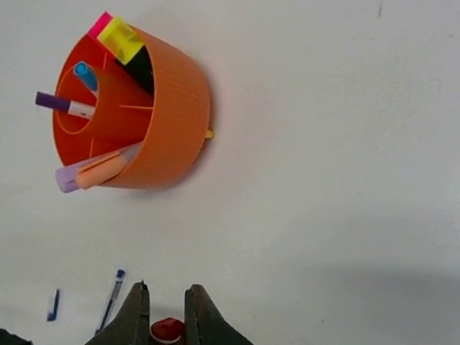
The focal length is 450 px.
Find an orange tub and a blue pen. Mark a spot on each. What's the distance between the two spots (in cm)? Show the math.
Orange tub: at (170, 122), depth ≈ 38.4 cm
Blue pen: at (83, 71), depth ≈ 36.4 cm
Difference in the image plane ≈ 7.9 cm
Depth difference = 38.4 − 36.4 = 2.0 cm
Total distance = √(difference in the image plane² + depth difference²) = √(7.9² + 2.0²) = 8.1 cm
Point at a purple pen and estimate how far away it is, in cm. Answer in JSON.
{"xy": [47, 100], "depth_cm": 40.2}
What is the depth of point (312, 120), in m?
0.376
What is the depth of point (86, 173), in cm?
38.0
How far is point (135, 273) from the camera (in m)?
0.515
